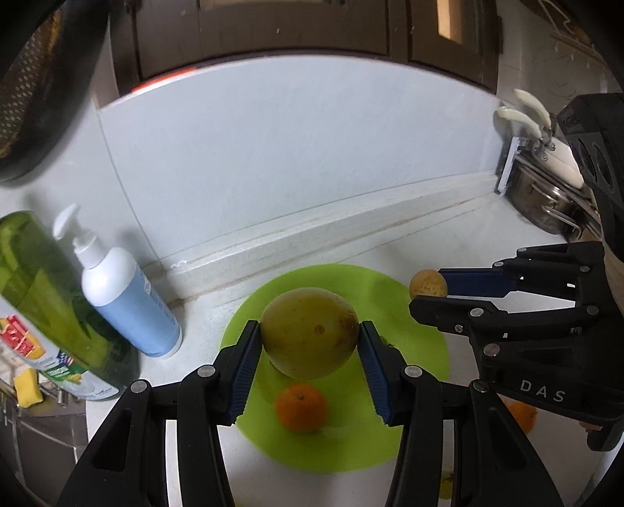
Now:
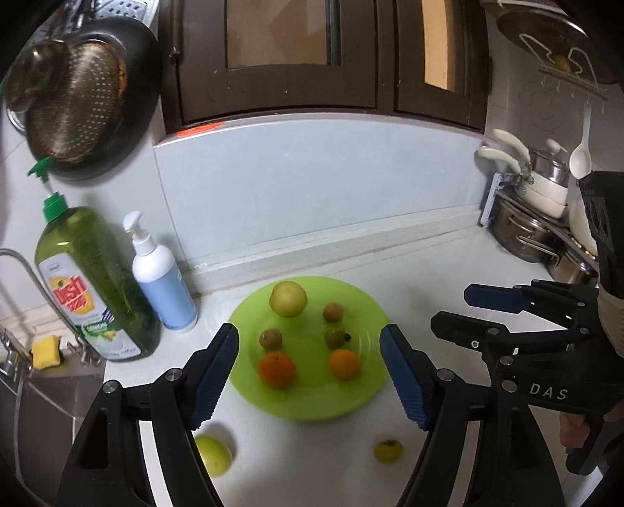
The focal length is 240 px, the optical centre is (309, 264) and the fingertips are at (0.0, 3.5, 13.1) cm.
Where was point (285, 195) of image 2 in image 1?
[283, 159]
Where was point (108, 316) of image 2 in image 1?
[65, 359]
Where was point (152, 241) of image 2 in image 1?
[101, 244]
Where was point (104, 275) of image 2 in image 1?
[48, 304]
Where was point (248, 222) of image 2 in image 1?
[236, 198]
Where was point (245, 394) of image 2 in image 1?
[255, 441]
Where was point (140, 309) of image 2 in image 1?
[105, 335]
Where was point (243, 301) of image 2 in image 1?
[243, 303]
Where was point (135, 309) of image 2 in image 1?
[98, 337]
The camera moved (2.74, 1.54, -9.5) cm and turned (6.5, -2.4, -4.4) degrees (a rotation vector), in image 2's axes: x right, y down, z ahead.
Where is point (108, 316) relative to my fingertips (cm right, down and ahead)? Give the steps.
Match in image 1: (65, 359)
Lens distortion: too large to triangulate
Depth ≈ 20.7 cm
Right of the camera ≈ -24.0 cm
Down from the camera ≈ 6.2 cm
From the fingertips = (right, down, depth) − fingertips = (-24.0, 6.2, 20.7) − (0.0, 3.5, 13.1) = (-24.0, 2.7, 7.6) cm
Between the fingers? no
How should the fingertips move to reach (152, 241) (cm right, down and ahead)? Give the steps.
Match in image 1: (101, 244)
Lens distortion: too large to triangulate
Depth ≈ 24.4 cm
Right of the camera ≈ -18.9 cm
Down from the camera ≈ -2.9 cm
From the fingertips = (right, down, depth) − fingertips = (-18.9, -2.9, 24.4) − (0.0, 3.5, 13.1) = (-18.9, -6.4, 11.3) cm
Between the fingers? no
